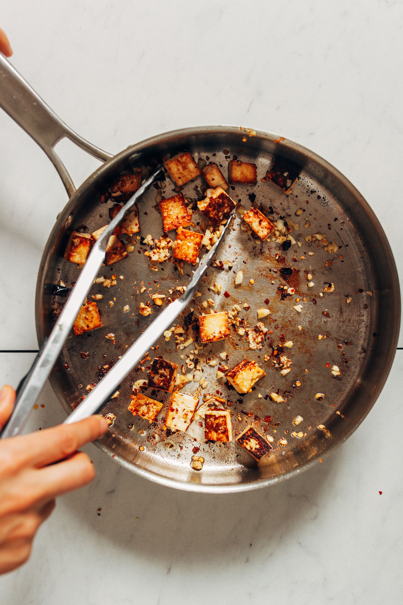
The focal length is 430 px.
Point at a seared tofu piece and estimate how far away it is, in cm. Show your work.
Position in the image: (180, 412)
Edge pixels: (173, 430), (186, 395)
Size in the image = sqrt((186 - 173)^2 + (430 - 395)^2) = 37 px
Actual size ≈ 3.0 cm
Depth = focal length * actual size / size in the image = 430 * 3.0 / 37 = 34.9 cm
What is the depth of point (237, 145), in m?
0.346
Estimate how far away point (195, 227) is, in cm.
35.0
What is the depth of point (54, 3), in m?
0.358
